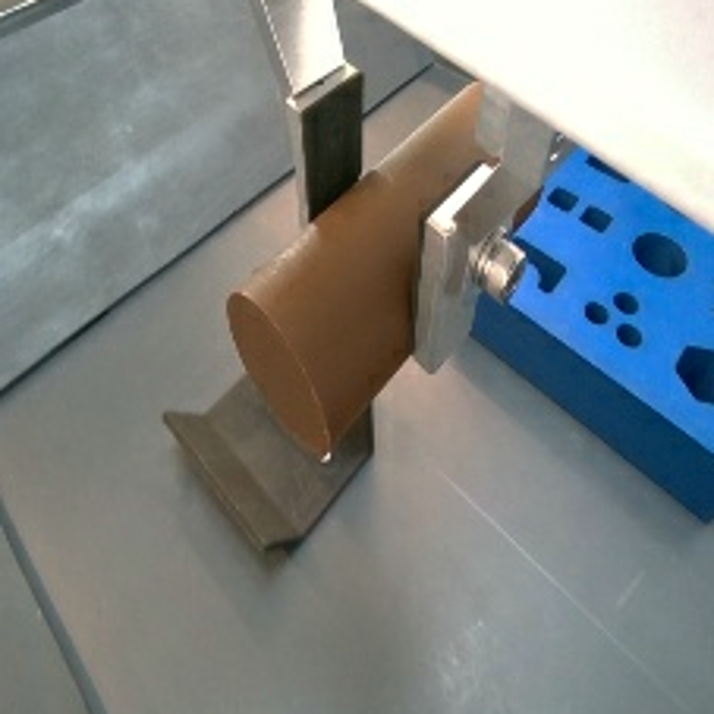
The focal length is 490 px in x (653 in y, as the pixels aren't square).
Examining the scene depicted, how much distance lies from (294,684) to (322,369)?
0.246 meters

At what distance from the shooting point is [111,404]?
1.383 feet

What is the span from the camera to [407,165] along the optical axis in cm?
13.8

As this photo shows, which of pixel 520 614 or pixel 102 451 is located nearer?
pixel 520 614

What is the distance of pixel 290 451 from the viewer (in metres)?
0.382

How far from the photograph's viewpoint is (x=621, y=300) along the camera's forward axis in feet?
1.293

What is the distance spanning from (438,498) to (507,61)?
0.319 m

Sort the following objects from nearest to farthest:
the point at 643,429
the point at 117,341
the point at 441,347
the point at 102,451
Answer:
the point at 441,347 → the point at 643,429 → the point at 102,451 → the point at 117,341

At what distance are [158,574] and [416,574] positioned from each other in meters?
0.182

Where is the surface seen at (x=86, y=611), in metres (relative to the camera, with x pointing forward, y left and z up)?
(0.334, 0.187, -0.132)

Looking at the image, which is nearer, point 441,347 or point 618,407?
point 441,347

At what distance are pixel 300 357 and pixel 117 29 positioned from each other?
51.1 centimetres

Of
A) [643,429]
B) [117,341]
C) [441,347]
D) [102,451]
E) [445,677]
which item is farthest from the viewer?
[117,341]

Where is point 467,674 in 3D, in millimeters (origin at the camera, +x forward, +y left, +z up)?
(303, -69, -150)

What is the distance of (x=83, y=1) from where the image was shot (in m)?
0.484

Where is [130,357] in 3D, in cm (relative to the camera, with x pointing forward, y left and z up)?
(44.7, 20.7, 0.0)

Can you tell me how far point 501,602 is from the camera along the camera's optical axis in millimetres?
324

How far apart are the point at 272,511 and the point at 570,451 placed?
23.1 centimetres

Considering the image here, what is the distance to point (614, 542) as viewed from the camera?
341 mm

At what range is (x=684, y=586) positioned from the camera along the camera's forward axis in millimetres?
323

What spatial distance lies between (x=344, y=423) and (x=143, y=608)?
0.281 m

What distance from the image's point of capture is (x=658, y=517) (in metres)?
0.348

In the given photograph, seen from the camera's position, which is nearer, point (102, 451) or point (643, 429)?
point (643, 429)
